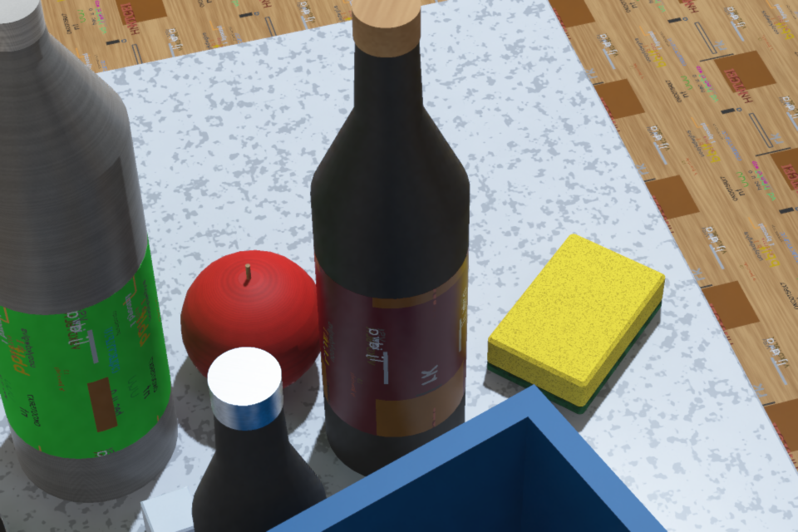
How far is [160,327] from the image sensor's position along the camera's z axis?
1.00m

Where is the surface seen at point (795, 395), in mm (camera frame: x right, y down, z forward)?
(370, 121, 1835)

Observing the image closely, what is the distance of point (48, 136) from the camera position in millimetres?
857

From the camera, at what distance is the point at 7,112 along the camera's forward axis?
2.790 ft

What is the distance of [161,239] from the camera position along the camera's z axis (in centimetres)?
116.3

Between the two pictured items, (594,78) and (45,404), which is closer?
(45,404)

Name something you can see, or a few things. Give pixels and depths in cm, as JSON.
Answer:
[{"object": "sponge", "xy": [575, 322], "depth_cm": 108.1}]

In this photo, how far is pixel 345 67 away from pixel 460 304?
333 mm

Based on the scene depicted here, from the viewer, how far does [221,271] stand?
1051 mm

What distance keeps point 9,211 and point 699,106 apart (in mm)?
1325

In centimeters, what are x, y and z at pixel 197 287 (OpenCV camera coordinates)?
(-10.8, 1.1, 105.4)

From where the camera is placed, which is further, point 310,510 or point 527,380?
point 527,380

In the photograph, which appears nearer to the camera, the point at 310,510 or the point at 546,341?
the point at 310,510

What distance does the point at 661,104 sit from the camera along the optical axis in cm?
209.4

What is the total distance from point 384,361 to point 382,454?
0.258 feet

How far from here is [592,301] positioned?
42.97 inches

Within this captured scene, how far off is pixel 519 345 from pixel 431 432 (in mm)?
82

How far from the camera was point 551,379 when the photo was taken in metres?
1.06
